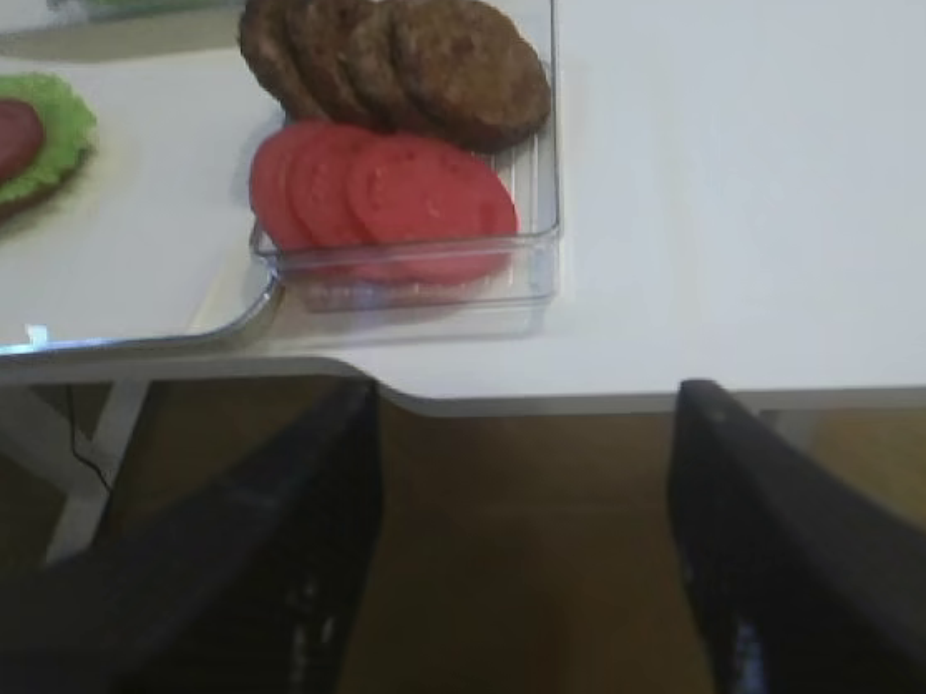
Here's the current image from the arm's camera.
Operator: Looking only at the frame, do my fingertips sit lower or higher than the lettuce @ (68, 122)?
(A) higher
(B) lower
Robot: B
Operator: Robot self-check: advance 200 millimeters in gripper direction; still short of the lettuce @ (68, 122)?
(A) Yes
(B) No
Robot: A
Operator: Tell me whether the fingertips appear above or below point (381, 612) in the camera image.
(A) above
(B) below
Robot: A
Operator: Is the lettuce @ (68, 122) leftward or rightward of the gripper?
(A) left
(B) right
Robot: A
